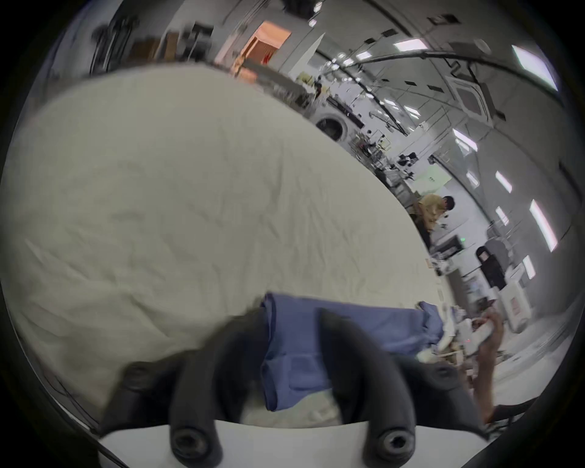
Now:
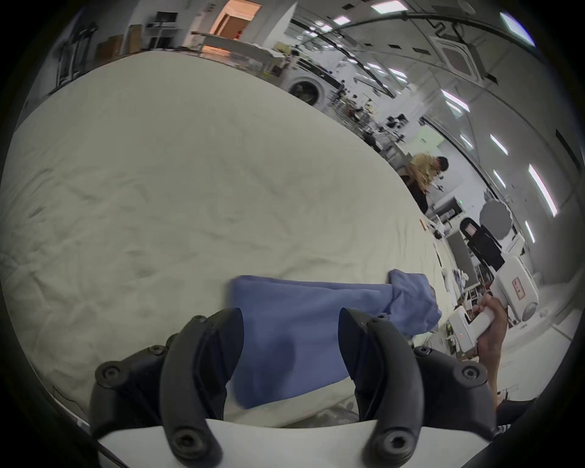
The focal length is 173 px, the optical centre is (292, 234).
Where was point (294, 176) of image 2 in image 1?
[352, 224]
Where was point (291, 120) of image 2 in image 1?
[336, 167]
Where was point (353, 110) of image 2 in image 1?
[366, 145]
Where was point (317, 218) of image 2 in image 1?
[368, 259]
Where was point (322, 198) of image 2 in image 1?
[368, 243]
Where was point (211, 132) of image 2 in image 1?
[296, 178]
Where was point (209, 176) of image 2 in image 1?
[309, 222]
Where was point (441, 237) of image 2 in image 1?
[441, 274]
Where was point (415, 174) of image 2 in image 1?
[422, 213]
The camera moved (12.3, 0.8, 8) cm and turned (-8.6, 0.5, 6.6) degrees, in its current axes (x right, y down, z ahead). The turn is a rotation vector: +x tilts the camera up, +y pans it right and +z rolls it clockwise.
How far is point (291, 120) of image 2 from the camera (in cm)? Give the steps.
Match in image 1: (336, 167)
Lens distortion: too large to triangulate
Estimated depth ≈ 44.6 cm
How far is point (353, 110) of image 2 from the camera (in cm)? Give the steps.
Match in image 1: (366, 145)
Lens distortion: too large to triangulate
Estimated depth ≈ 629.0 cm
